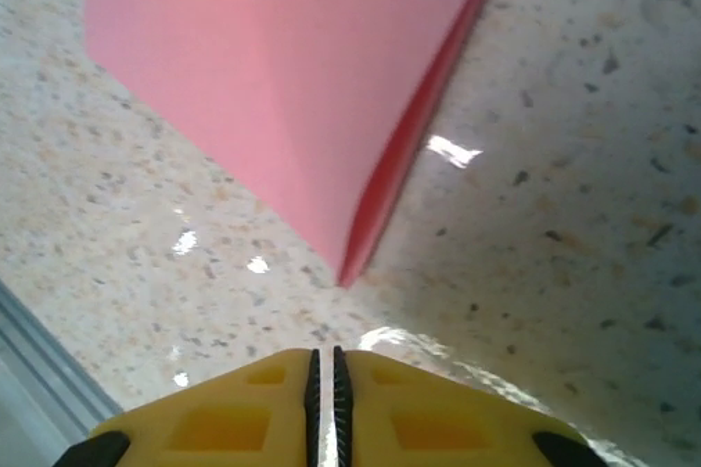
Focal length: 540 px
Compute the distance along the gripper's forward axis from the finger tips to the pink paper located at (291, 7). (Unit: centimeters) Roughly 3cm
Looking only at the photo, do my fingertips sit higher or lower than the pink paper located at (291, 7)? Lower
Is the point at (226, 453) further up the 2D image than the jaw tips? No
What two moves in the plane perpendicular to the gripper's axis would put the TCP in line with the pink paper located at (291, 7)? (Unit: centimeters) 1cm left, 6cm up
